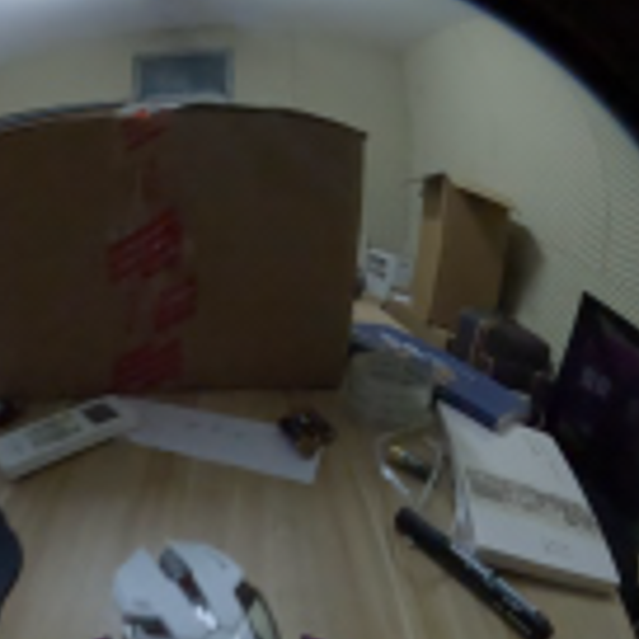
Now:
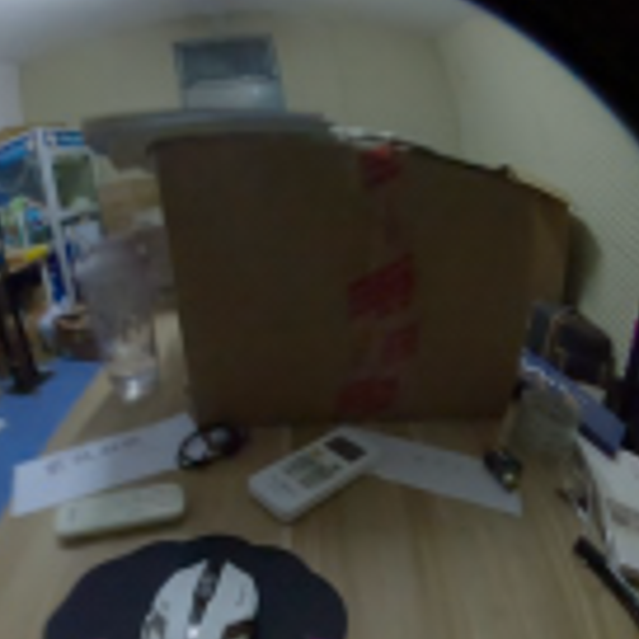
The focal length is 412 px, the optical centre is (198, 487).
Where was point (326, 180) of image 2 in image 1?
[85, 152]
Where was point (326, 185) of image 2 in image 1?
[85, 157]
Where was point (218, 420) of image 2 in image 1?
[3, 395]
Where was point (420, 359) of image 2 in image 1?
[203, 320]
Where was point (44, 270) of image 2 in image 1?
out of view
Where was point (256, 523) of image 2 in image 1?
out of view
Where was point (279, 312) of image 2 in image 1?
[43, 283]
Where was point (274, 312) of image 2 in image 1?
[39, 284]
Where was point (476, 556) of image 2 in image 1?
[214, 523]
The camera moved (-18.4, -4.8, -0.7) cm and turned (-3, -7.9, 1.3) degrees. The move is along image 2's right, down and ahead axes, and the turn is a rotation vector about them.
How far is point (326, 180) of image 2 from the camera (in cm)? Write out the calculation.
Same point in image 1: (85, 152)
Lens distortion: too large to triangulate
Estimated depth ≈ 26.8 cm
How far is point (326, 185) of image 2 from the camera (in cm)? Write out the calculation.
Same point in image 1: (85, 157)
Lens distortion: too large to triangulate
Estimated depth ≈ 27.1 cm
